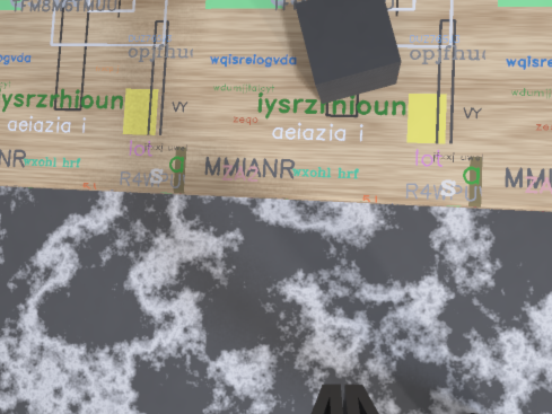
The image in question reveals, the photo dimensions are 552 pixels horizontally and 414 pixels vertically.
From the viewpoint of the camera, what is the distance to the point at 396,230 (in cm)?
101.1

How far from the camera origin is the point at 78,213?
111.7 centimetres

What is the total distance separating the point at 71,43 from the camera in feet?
1.344

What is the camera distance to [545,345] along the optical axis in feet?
3.158

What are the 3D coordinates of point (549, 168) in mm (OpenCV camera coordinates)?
(180, -25, 351)

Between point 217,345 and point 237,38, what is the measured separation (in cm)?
78.2

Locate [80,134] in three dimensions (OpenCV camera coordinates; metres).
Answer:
(-0.147, -0.054, 0.406)

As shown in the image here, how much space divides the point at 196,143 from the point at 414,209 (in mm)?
695

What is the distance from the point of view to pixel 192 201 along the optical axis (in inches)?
42.43

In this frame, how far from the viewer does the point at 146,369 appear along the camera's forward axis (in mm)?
1082

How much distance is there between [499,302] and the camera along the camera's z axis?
3.207 ft

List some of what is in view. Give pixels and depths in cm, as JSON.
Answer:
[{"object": "block", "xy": [349, 41], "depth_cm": 32.2}]

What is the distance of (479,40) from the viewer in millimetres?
361

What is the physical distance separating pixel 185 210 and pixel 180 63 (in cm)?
70.2
